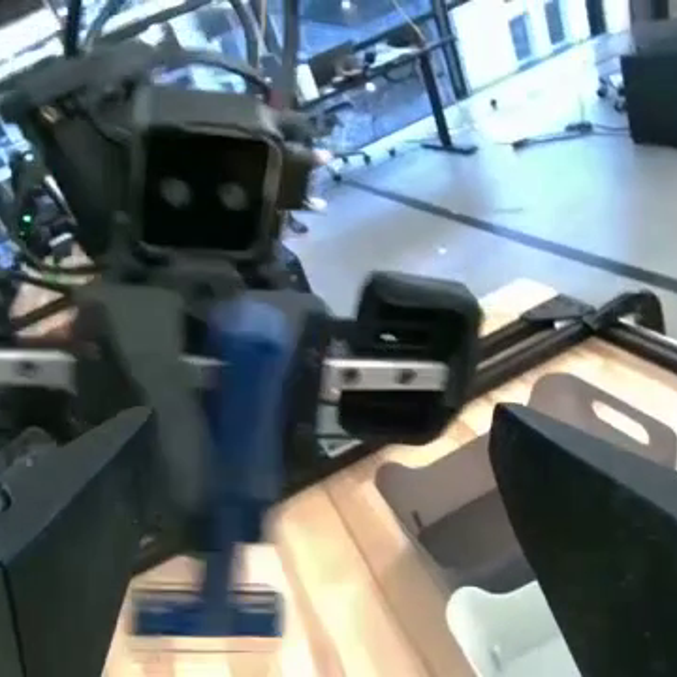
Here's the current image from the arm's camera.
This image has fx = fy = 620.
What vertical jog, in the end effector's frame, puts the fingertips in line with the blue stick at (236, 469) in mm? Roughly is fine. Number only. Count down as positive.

+16

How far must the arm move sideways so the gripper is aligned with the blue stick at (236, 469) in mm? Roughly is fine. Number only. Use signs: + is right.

-20

